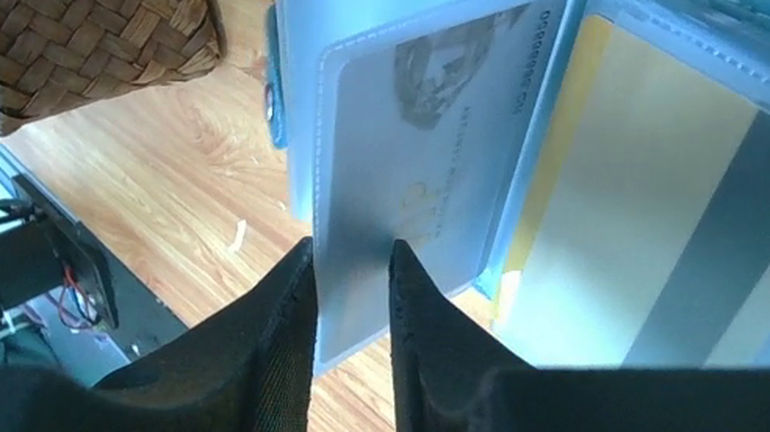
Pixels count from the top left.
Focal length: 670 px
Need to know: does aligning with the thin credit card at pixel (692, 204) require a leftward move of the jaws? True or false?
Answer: false
